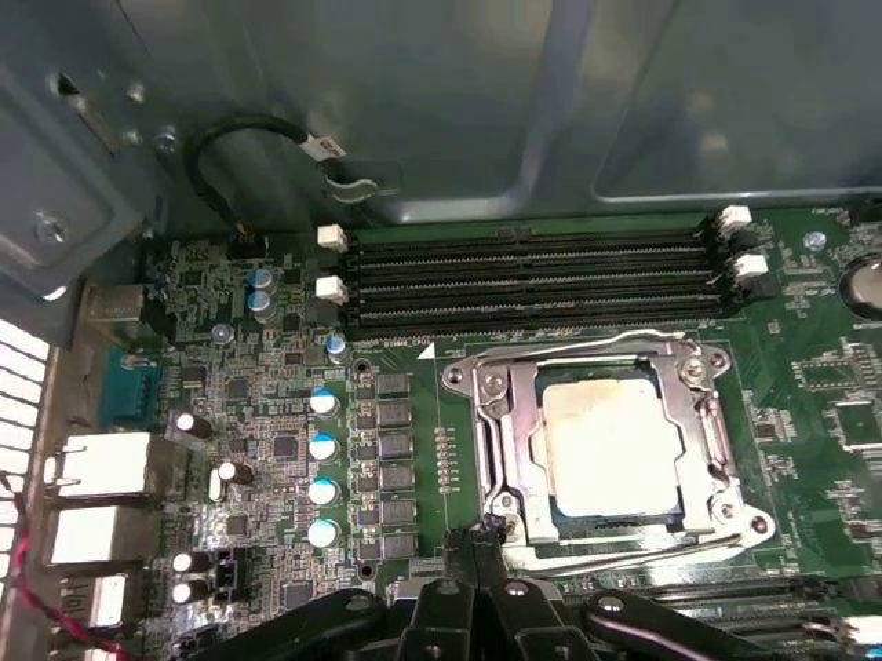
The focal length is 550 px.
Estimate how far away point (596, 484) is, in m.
0.174
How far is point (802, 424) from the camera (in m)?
0.190
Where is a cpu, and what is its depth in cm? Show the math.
Pixel: (613, 441)
Edges: (532, 450), (681, 445)
Size in the image = sqrt((681 - 532)**2 + (450 - 445)**2) = 149 px
True size ~ 5.0 cm
Distance = focal length * true size / size in the image = 550 * 5.0 / 149 = 18.5 cm
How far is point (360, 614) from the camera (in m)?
0.099
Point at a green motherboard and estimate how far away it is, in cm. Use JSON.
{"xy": [277, 415], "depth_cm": 18.8}
